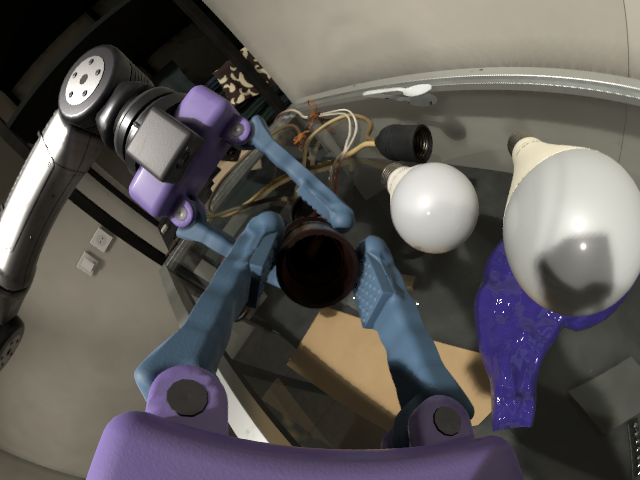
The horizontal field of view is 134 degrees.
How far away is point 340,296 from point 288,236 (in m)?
0.04

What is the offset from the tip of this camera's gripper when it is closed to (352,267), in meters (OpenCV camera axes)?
(0.016, 0.007, -0.014)

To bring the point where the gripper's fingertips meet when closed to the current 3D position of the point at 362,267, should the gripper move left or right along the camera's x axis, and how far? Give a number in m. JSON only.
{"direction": "right", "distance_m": 0.021}

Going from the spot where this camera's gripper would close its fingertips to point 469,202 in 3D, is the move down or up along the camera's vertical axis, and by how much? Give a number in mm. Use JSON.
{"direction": "up", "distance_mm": 27}

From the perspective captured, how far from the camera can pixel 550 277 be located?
8.1 cm

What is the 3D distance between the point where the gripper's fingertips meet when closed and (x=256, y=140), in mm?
80

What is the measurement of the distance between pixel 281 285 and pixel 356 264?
0.113ft

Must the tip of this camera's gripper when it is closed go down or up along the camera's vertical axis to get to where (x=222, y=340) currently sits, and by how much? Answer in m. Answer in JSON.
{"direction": "down", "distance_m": 0.024}

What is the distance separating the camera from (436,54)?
1.034 ft

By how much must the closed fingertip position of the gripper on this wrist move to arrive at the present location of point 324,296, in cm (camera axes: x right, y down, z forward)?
(0.3, 2.2, -0.7)

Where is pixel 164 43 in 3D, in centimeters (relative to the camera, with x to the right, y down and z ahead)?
(-67.6, -85.4, 83.3)

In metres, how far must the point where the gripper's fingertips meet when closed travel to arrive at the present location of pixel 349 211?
0.04

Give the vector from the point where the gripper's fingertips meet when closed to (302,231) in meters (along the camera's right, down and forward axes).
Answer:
(-0.006, -0.009, -0.020)

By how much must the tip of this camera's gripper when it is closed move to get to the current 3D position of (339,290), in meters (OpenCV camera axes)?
(0.011, 0.018, -0.009)

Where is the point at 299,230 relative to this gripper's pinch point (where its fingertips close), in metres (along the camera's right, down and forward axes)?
(-0.008, -0.010, -0.008)

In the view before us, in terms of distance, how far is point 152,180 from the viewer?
0.14 metres

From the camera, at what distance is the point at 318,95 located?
0.52 m

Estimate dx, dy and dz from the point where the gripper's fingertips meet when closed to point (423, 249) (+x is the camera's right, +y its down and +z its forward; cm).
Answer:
(6.6, 0.1, 2.8)

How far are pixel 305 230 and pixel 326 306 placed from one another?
0.04 metres

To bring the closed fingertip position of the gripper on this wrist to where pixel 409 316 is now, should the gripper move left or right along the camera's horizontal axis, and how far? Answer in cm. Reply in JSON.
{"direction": "right", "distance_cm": 3.5}
